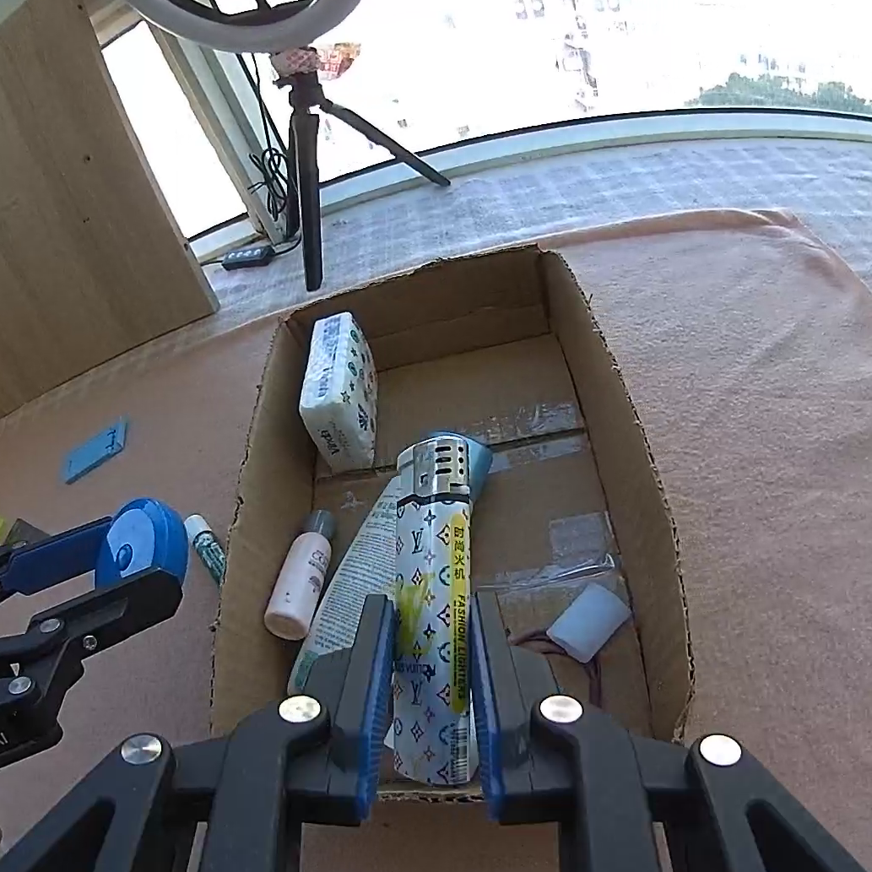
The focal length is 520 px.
Query: Work out whether the small white bottle at <300, 574> or the tall patterned lighter at <431, 608> is the more distant one.
Result: The small white bottle
Query: How much jaw opening does the tall patterned lighter at <431, 608> require?
Result: 1.6 centimeters
